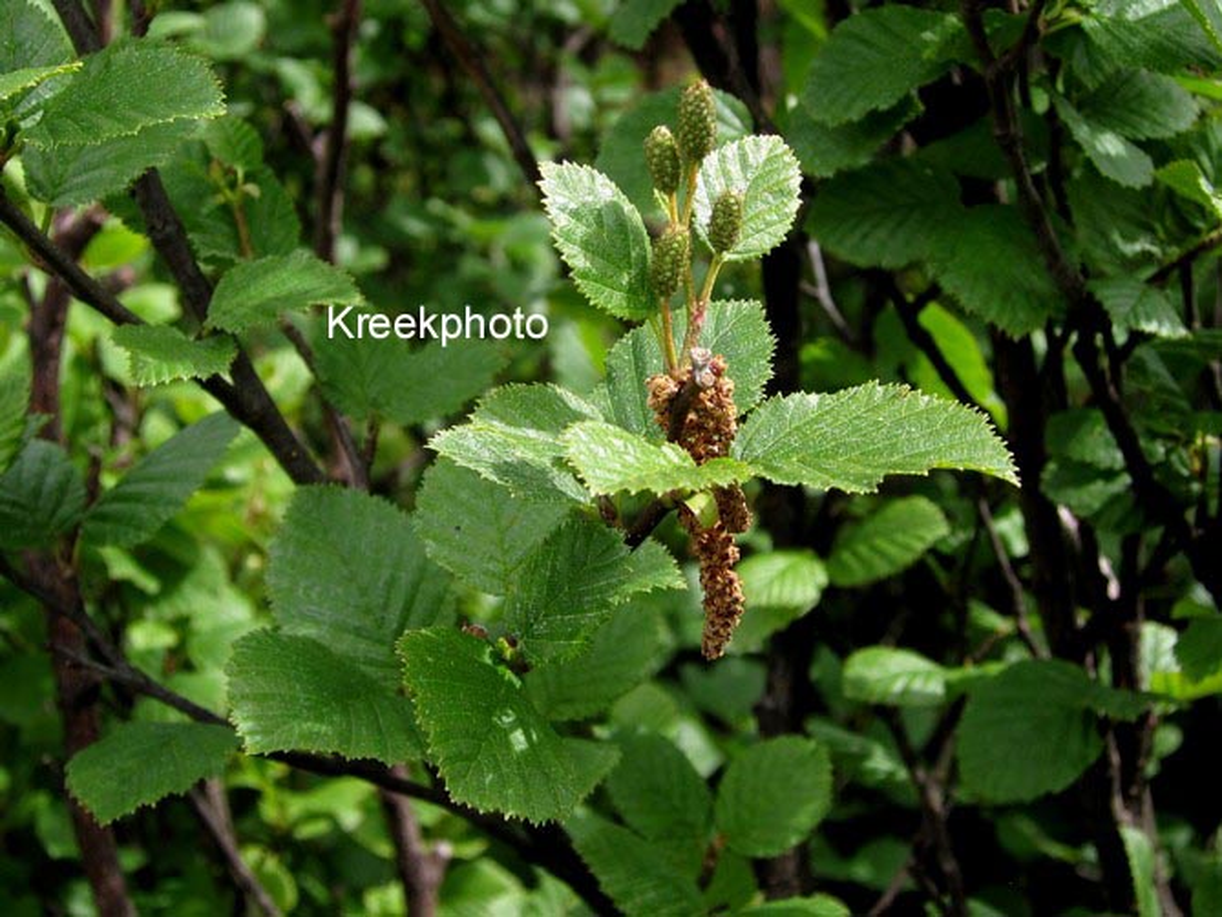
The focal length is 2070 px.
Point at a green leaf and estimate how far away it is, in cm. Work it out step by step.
Location: (868, 437)
Opposite edges: (737, 441), (1003, 444)
Size in the image = sqrt((1003 - 737)^2 + (444 - 441)^2) = 266 px
Actual size: about 4.2 cm
Depth = focal length * actual size / size in the image = 2070 * 4.2 / 266 = 32.7 cm
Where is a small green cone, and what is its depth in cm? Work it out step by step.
Location: (698, 123)
Opposite edges: (695, 163), (700, 81)
Size in the image = sqrt((700 - 695)^2 + (163 - 81)^2) = 82 px
Actual size: about 1.3 cm
Depth = focal length * actual size / size in the image = 2070 * 1.3 / 82 = 32.8 cm
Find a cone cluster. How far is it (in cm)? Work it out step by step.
Location: (733, 510)
Opposite edges: (693, 349), (722, 653)
Size in the image = sqrt((722 - 693)^2 + (653 - 349)^2) = 305 px
Actual size: about 4.9 cm
Depth = focal length * actual size / size in the image = 2070 * 4.9 / 305 = 33.3 cm
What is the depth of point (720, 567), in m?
0.341
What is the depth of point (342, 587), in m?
0.404
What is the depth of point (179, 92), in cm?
37.3
